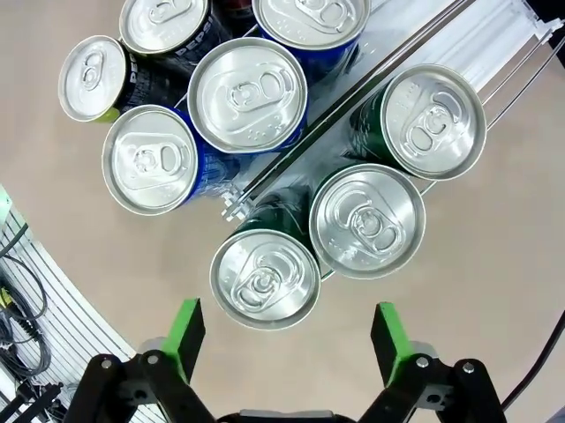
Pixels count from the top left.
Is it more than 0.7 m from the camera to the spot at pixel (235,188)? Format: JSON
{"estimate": false}
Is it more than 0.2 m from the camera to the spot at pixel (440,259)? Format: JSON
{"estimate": true}
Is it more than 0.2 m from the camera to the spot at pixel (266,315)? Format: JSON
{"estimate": false}
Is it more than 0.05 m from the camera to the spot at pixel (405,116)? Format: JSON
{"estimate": true}
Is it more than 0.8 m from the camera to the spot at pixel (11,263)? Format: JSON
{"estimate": false}
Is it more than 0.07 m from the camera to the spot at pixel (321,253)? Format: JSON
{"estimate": true}
